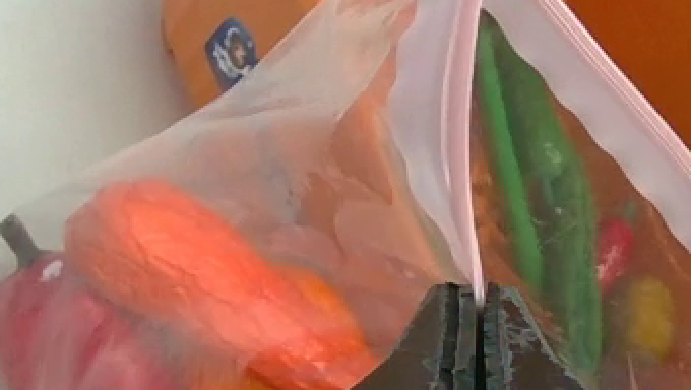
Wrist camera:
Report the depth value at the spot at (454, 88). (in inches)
5.7 in.
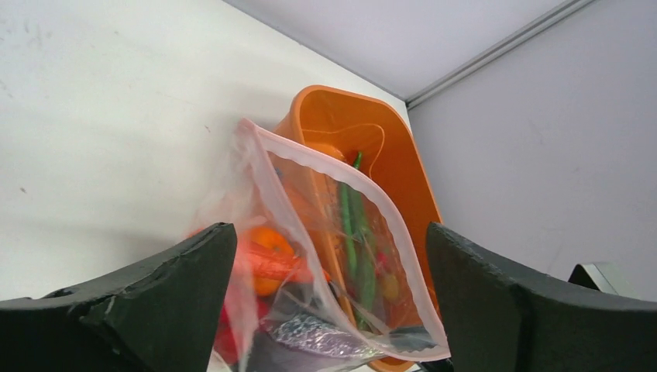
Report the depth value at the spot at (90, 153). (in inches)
15.7 in.
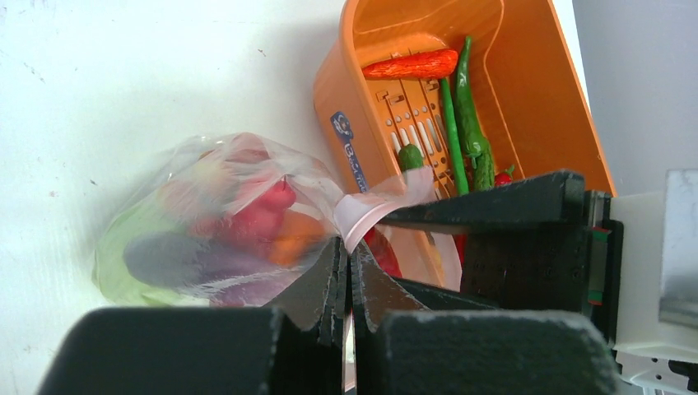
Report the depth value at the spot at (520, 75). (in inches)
17.9 in.
